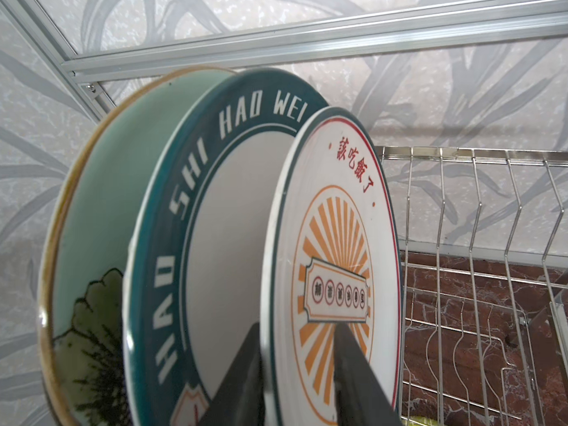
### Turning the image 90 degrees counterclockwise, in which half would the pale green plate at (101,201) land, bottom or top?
bottom

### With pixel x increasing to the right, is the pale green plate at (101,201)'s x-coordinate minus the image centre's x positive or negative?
negative

